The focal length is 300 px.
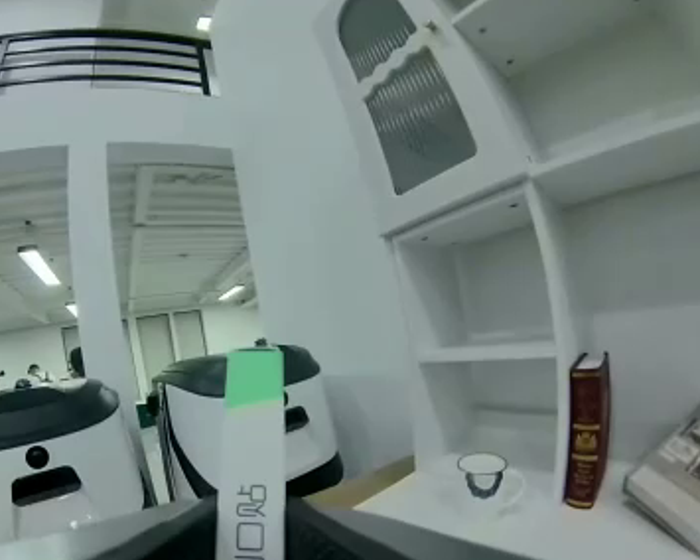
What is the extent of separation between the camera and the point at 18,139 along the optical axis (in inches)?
39.57

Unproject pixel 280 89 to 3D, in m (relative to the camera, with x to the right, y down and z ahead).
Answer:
(-0.283, -0.965, 1.421)

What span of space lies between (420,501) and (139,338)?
4.699 metres

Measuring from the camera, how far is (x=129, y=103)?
1503 millimetres

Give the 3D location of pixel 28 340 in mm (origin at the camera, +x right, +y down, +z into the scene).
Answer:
(-5047, 679, 2918)

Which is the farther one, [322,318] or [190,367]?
[322,318]

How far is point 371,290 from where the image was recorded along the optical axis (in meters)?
1.077

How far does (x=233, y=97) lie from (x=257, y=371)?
2302mm

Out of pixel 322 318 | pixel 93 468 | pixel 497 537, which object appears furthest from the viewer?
pixel 322 318

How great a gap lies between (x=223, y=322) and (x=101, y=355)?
361.3cm

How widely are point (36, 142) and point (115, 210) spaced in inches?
52.84

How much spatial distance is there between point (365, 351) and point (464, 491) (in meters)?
0.707

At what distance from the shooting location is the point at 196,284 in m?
4.209

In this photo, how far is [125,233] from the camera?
2740 mm

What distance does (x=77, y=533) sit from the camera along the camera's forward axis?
3.6cm

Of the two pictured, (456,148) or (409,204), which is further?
(409,204)

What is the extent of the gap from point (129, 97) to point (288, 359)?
1.977 metres

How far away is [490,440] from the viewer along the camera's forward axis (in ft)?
2.305

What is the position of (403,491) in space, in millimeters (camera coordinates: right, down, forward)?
(131, 404, 513)

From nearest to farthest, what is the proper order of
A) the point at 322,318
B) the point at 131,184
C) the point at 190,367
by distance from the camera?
the point at 190,367 → the point at 322,318 → the point at 131,184

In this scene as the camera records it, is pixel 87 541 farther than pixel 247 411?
No

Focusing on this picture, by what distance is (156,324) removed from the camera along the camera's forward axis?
13.071ft

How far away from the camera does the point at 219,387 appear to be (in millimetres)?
726
